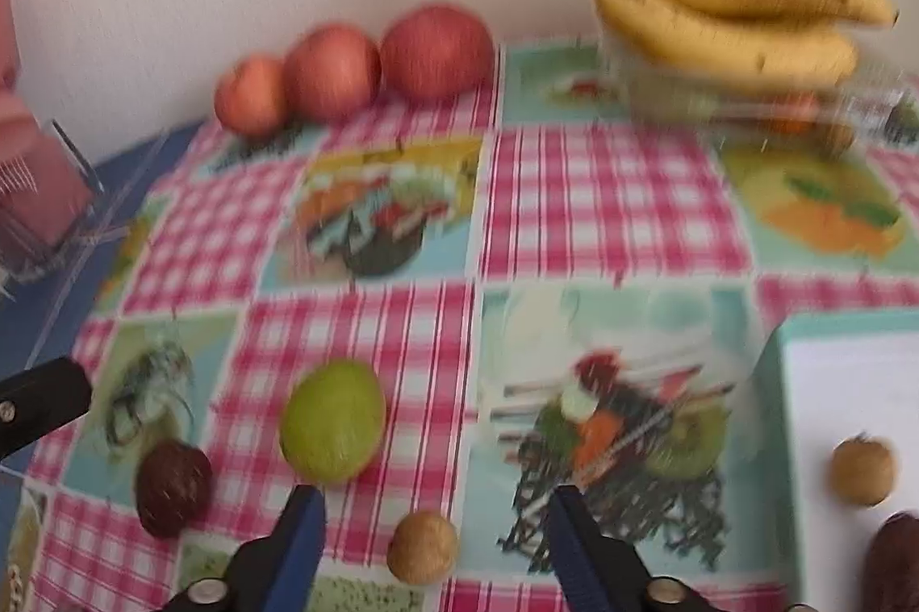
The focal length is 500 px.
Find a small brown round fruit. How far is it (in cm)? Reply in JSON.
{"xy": [422, 548], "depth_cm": 15.1}
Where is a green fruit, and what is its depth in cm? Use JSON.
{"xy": [332, 418], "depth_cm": 16.9}
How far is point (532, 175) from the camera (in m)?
0.238
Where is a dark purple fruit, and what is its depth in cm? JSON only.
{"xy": [175, 476], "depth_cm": 18.3}
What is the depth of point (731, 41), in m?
0.168
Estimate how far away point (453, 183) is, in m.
0.251
